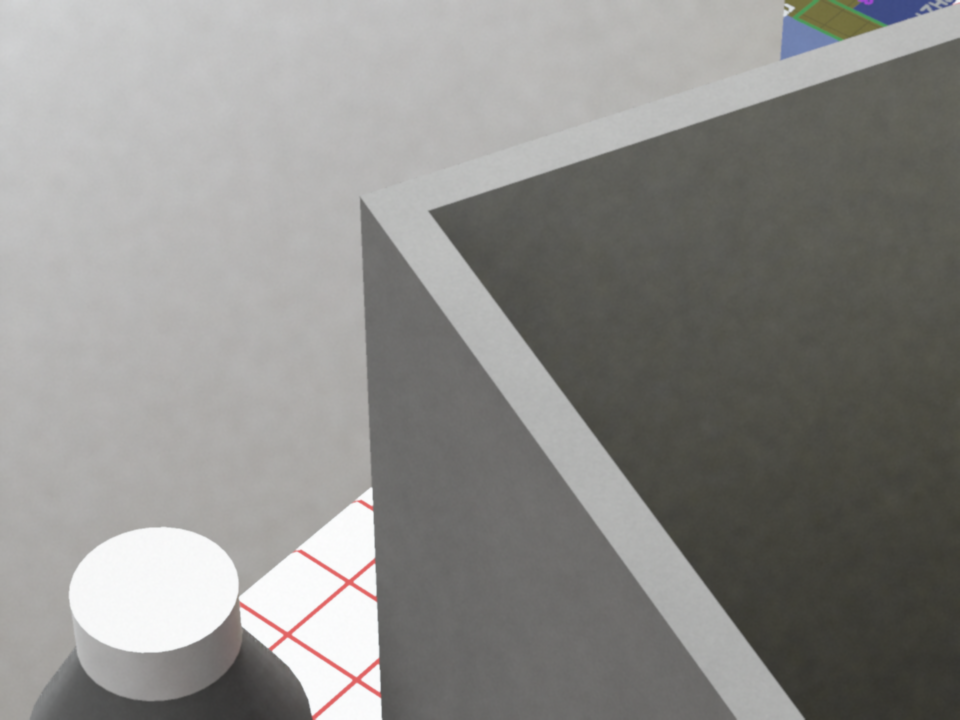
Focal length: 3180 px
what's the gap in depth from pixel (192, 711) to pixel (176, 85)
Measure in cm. 55.3 cm.
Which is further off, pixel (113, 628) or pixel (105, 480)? Pixel (105, 480).
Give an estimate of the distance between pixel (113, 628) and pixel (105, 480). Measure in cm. 64.4 cm.
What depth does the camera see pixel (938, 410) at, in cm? 59.3 cm.
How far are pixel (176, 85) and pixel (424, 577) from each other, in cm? 60.9 cm.
